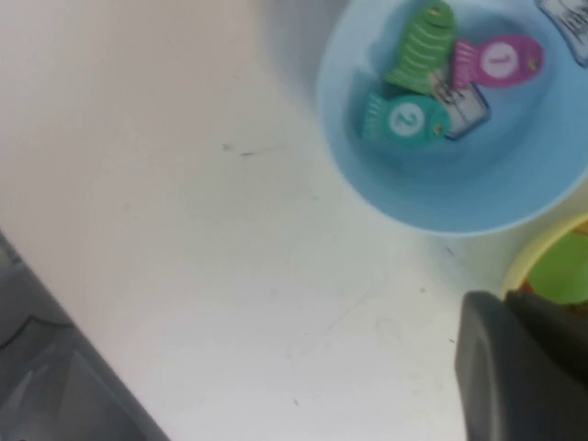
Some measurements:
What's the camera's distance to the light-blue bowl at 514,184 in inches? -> 10.0 in
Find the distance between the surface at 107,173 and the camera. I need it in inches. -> 11.7 in
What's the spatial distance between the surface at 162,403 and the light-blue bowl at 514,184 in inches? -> 8.7 in
